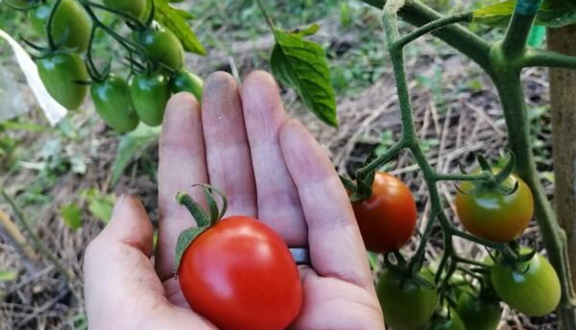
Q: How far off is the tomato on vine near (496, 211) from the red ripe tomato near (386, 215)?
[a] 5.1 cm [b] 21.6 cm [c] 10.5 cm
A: [a]
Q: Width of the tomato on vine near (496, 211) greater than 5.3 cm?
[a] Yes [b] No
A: [b]
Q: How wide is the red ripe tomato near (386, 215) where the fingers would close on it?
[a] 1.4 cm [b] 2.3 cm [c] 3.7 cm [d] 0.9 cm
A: [c]
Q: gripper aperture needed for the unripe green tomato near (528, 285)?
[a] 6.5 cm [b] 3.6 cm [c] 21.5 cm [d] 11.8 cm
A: [b]
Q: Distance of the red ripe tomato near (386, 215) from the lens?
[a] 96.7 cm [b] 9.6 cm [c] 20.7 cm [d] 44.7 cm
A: [d]
